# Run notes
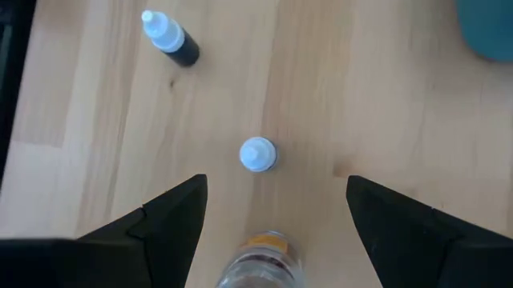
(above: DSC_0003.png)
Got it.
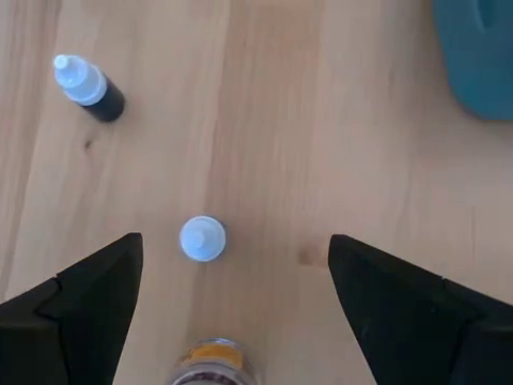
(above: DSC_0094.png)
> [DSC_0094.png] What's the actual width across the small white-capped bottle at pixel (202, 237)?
1.8 centimeters
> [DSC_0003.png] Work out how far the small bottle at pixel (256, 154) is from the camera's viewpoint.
12.3 centimeters
